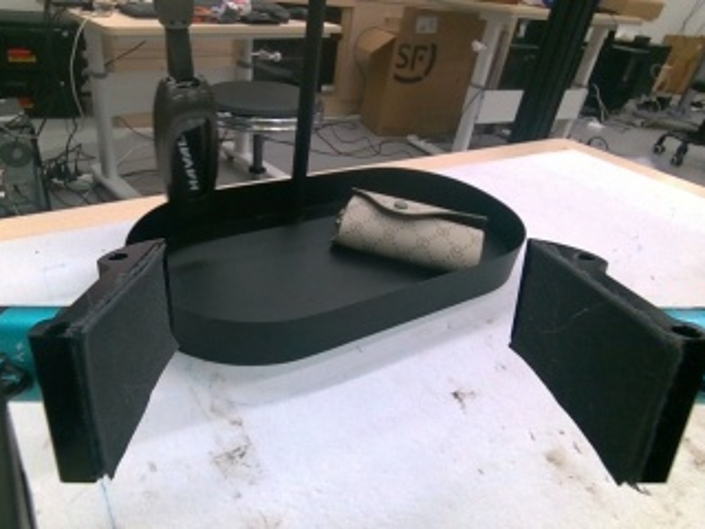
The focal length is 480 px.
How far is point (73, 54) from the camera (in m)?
2.23
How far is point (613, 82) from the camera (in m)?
3.75
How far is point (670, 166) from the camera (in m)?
2.88
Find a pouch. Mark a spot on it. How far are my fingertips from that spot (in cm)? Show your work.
Where the fingertips would meet: at (345, 291), depth ≈ 11.2 cm
Pouch: at (408, 225), depth ≈ 34.4 cm
Ahead = object depth − fingertip depth = 34.4 − 11.2 = 23.2 cm
Right of the fingertips ≈ 6.7 cm
Down from the fingertips ≈ -3.3 cm
Total distance = √(ahead² + right² + down²) = √(23.2² + 6.7² + (-3.3)²) = 24.4 cm
